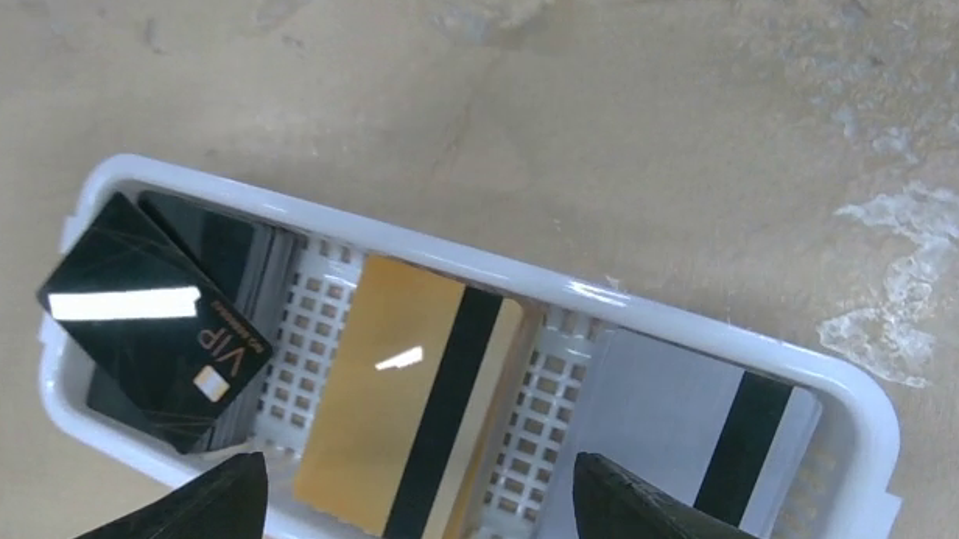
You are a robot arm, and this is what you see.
Compared to the white tray at <841, 508>, which way vertically is the black card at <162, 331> in the image, down or up? Format: JSON
Answer: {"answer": "up"}
Is it left or right that the white tray at <841, 508> needs to move in order to be horizontally centred in the image? Format: JSON
Answer: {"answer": "left"}
Given that the white tray at <841, 508> won't move, must the black card go left or right to reach it? Format: JSON
Answer: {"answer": "right"}
